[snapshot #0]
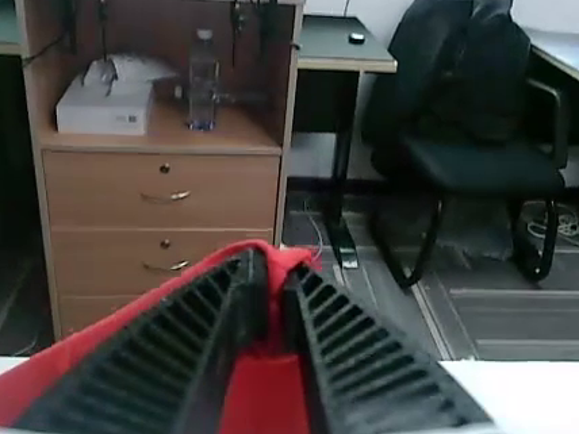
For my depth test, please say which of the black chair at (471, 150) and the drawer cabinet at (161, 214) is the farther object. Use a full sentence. Between the black chair at (471, 150) and the drawer cabinet at (161, 214), the one lying at greater depth is the black chair.
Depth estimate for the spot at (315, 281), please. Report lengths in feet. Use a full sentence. From the viewpoint of this photo, the spot at (315, 281) is 0.4 feet away.
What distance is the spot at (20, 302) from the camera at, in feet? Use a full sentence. Measured from the camera, the spot at (20, 302) is 6.2 feet away.
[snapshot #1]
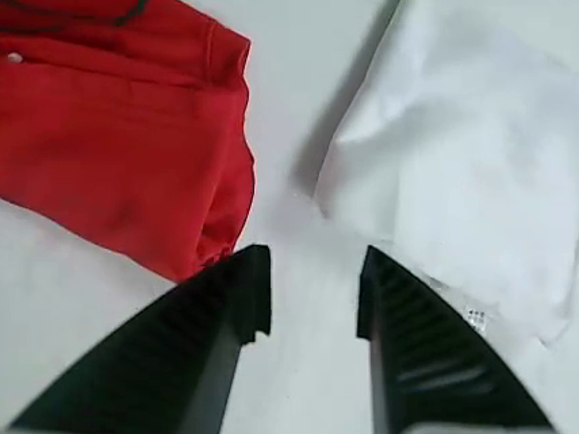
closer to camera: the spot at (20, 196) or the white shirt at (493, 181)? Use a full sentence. Of the two, the spot at (20, 196) and the white shirt at (493, 181), the one nearest the camera is the spot at (20, 196).
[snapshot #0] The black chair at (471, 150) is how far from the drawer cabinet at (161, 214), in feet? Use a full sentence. The black chair at (471, 150) lies at a distance from the drawer cabinet at (161, 214) of about 3.5 feet.
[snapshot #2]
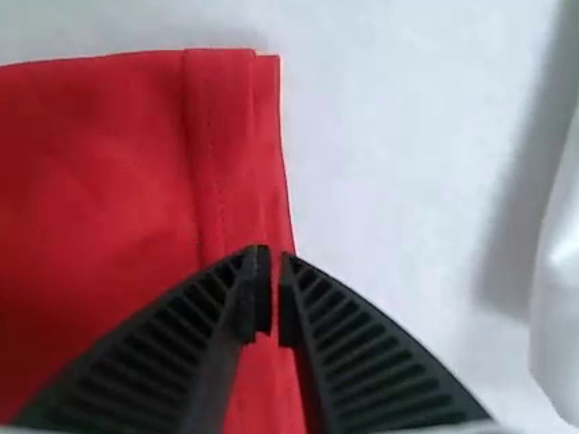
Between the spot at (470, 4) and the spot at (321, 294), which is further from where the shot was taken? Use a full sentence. Of the spot at (321, 294) and the spot at (470, 4), the one farther from the camera is the spot at (470, 4).
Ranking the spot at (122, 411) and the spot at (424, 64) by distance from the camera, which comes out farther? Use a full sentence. Comparing the spot at (122, 411) with the spot at (424, 64), the object at greater depth is the spot at (424, 64).
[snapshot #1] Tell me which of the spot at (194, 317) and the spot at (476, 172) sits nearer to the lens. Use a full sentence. Between the spot at (476, 172) and the spot at (194, 317), the nearer to the camera turns out to be the spot at (194, 317).
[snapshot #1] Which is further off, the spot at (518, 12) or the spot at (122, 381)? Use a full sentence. Between the spot at (518, 12) and the spot at (122, 381), the object deeper in the scene is the spot at (518, 12).
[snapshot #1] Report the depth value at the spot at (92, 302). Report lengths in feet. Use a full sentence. The scene depth at the spot at (92, 302) is 0.9 feet.
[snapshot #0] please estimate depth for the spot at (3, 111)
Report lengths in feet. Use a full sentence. The picture puts the spot at (3, 111) at a depth of 6.4 feet.
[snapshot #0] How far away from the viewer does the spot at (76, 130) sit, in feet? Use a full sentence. The camera's distance to the spot at (76, 130) comes out to 4.7 feet.
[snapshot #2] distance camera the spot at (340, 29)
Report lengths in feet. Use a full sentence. The spot at (340, 29) sits 0.5 feet from the camera.
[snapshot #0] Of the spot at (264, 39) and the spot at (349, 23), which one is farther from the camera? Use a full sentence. In terms of distance to the camera, between the spot at (349, 23) and the spot at (264, 39) the larger belongs to the spot at (349, 23).
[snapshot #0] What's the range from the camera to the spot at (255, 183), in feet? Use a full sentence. The range from the camera to the spot at (255, 183) is 4.9 feet.
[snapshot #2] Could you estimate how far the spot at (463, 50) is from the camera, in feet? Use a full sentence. The scene depth at the spot at (463, 50) is 0.5 feet.
